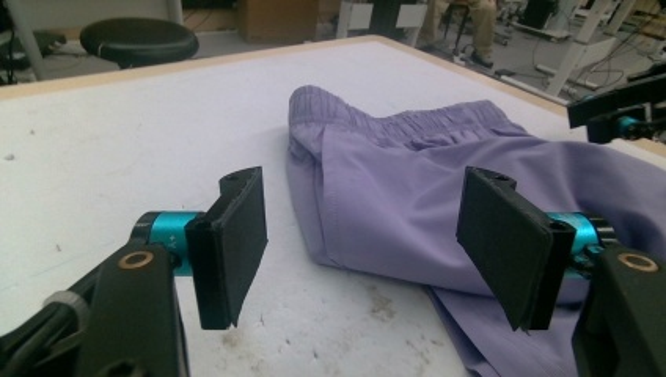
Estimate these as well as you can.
### What distance separates the thick elastic waistband at pixel (409,121) from the camera in centimetres? Round it. Return JSON.
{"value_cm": 33}

### Could you work out the distance between pixel (55,307) and the thick elastic waistband at pixel (409,121) in centimetres? Round it. Return JSON.
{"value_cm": 31}

### Pixel (165,250) is how far from the camera in centimetres? Round it. Return JSON.
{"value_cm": 7}

### I want the one farther from the camera, pixel (55,307) or pixel (230,354). Return JSON.
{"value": "pixel (230,354)"}

### From where this photo was taken, how far away is pixel (82,217) in centimetres? Round it. Return JSON.
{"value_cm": 20}

### Between pixel (487,321) and pixel (503,73), which is nearer the lens? Return JSON.
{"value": "pixel (487,321)"}

### Say whether pixel (406,27) is located less than 100 cm from the camera that shot this. Return JSON.
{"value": false}

### If you stretched a string from pixel (230,354) straight to pixel (503,73), how long would it be in centimetres? Round it. Return JSON.
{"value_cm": 304}

